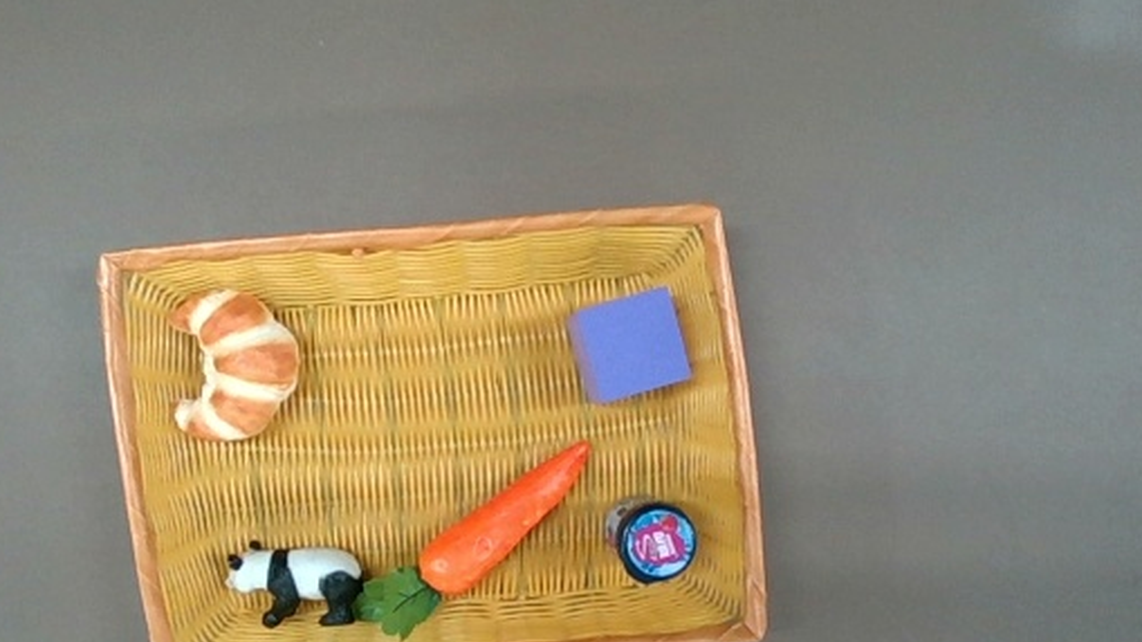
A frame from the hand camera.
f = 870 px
true width of the blue-purple block ... 7 cm
viewer distance to the basket ... 61 cm
